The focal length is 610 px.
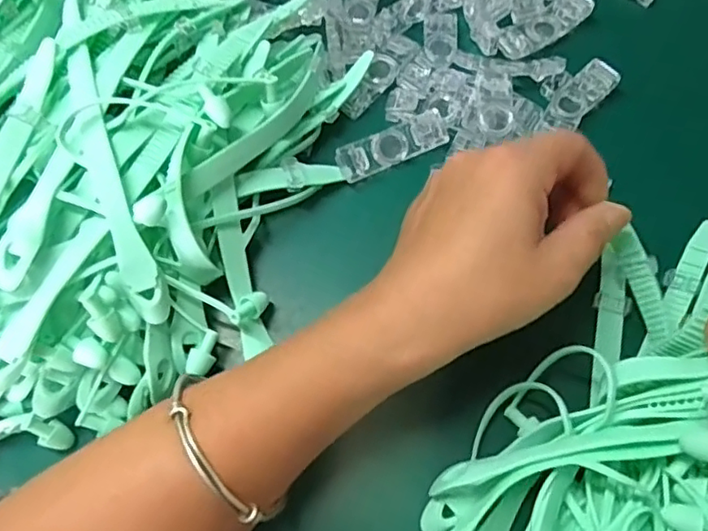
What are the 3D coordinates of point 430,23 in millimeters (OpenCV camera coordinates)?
(46, -143, 360)

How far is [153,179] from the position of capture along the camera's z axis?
0.934ft

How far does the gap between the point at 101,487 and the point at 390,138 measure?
0.213m

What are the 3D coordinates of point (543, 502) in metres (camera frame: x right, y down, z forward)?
(0.074, 0.093, 0.237)

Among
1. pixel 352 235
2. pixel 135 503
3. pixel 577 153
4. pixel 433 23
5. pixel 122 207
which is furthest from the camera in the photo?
pixel 433 23

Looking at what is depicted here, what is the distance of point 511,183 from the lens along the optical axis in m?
0.227

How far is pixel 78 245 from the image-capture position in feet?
0.883

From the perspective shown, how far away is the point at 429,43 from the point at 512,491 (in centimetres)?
24.3

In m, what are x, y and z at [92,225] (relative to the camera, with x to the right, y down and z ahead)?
(-0.114, -0.018, 0.272)

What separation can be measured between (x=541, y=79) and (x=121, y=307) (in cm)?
25.1

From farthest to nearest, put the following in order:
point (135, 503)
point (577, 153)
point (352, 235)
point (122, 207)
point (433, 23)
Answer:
point (433, 23) > point (352, 235) > point (122, 207) > point (577, 153) > point (135, 503)

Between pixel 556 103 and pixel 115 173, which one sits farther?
pixel 556 103

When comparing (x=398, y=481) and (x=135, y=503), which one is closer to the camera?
(x=135, y=503)

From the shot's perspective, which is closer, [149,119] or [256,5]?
[149,119]

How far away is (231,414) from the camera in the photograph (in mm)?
223

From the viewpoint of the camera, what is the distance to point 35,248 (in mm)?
264

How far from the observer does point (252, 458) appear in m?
0.223

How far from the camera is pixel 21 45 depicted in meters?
0.317

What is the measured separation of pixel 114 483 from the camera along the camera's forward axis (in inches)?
8.56

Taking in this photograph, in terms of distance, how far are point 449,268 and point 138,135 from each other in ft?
0.535

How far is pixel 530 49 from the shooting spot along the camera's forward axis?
35.1cm

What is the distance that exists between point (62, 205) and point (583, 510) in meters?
0.257

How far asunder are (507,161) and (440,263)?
47 mm
